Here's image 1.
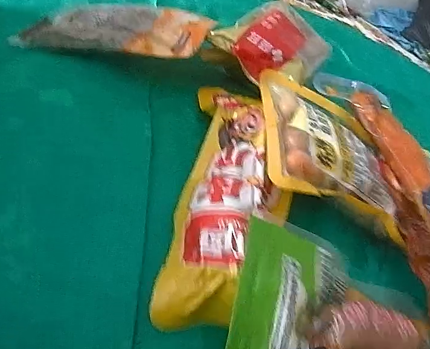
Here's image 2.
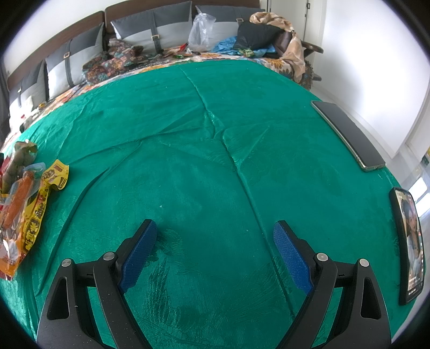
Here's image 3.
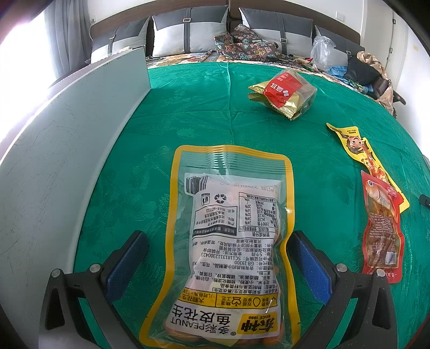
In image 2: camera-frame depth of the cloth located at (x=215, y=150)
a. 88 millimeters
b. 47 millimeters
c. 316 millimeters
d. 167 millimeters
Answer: d. 167 millimeters
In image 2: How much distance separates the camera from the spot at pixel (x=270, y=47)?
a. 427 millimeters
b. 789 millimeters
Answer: b. 789 millimeters
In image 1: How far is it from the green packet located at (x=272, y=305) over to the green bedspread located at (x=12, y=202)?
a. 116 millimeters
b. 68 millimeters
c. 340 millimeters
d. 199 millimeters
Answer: a. 116 millimeters
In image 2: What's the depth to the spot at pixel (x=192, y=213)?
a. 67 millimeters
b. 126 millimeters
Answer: b. 126 millimeters
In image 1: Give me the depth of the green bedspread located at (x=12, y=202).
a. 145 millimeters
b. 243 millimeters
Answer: a. 145 millimeters
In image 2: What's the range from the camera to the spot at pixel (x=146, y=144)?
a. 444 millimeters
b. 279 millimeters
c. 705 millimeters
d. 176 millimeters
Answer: d. 176 millimeters
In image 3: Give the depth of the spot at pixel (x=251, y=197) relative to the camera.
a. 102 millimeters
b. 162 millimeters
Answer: a. 102 millimeters
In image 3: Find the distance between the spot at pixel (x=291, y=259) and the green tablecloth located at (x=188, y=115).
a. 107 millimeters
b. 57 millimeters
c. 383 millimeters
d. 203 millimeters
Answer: d. 203 millimeters
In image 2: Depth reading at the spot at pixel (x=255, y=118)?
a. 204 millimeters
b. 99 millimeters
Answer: a. 204 millimeters
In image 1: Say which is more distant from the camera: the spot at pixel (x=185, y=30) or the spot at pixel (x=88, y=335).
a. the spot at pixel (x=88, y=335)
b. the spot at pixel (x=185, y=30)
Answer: b. the spot at pixel (x=185, y=30)
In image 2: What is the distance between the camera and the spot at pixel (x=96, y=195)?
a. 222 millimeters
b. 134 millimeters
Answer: b. 134 millimeters
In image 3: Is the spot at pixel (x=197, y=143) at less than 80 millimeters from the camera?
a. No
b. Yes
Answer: a. No
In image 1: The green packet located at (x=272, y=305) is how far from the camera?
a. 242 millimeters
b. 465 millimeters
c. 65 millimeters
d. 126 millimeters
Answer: d. 126 millimeters
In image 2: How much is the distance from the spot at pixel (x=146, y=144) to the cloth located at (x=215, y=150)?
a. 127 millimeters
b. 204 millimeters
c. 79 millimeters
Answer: c. 79 millimeters
